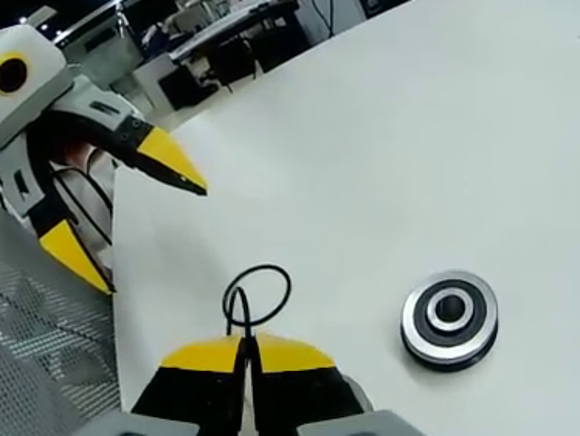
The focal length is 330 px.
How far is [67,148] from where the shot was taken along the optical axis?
0.204 metres

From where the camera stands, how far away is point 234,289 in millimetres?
200

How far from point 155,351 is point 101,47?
4.700 m

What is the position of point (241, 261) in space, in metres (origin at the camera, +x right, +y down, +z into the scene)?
(-0.032, 0.029, 0.217)

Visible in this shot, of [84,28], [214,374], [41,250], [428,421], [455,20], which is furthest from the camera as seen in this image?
[84,28]

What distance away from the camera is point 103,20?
3444 mm

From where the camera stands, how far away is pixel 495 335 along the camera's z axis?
11.1cm

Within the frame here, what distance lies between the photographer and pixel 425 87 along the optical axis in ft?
0.955

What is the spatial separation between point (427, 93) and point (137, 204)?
1.099 feet

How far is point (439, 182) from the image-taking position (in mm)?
196

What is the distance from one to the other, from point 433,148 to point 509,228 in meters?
0.094

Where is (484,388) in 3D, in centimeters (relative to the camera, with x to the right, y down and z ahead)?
(8.1, 7.0, 10.2)

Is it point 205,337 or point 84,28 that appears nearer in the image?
point 205,337

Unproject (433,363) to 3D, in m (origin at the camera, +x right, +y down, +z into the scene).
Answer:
(0.058, 0.058, 0.112)

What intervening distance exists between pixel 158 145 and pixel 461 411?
0.200 metres

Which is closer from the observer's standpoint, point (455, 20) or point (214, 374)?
point (214, 374)

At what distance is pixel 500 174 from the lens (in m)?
0.177

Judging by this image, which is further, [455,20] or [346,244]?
[455,20]

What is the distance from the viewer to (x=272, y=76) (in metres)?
0.519

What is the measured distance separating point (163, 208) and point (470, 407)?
30.8 centimetres

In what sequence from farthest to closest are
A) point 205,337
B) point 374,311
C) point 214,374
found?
point 205,337 → point 374,311 → point 214,374

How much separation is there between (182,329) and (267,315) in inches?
2.25

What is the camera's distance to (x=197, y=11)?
329.1 cm
